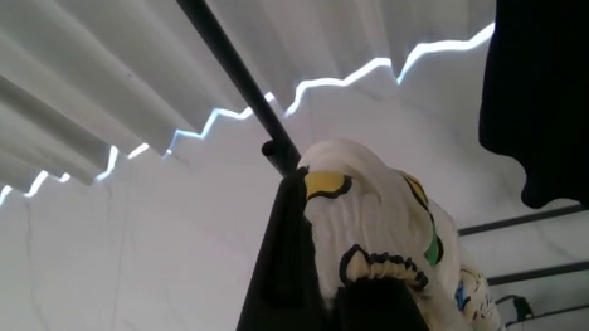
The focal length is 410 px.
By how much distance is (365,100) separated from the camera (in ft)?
4.631

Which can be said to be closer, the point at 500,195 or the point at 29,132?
the point at 500,195

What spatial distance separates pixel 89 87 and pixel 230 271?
747mm

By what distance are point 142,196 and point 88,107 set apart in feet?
1.216

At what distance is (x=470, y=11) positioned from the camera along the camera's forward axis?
4.194ft

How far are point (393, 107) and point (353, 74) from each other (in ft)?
0.651

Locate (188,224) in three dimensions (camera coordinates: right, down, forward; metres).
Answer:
(-0.375, 0.208, 1.409)

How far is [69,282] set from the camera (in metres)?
1.466

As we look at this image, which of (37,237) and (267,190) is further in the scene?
(37,237)

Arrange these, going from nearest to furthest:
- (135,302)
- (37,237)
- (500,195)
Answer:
(500,195) < (135,302) < (37,237)

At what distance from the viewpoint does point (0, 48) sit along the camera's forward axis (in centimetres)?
110.4

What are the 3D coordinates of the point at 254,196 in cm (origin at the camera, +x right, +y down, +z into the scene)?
(-13.6, 10.8, 137.3)

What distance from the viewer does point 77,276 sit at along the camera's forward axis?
146.5 centimetres

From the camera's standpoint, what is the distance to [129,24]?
1.124 m

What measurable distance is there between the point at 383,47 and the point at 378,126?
249 millimetres

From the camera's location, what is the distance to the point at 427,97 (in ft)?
4.368

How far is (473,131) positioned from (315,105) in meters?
0.523

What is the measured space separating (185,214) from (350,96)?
70.8cm

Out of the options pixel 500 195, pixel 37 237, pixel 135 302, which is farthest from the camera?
pixel 37 237

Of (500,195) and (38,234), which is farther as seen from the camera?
(38,234)

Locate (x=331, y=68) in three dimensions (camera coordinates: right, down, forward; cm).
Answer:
(12.4, -33.0, 143.1)

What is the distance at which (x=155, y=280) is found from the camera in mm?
1354

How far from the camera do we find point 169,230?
142.0 centimetres
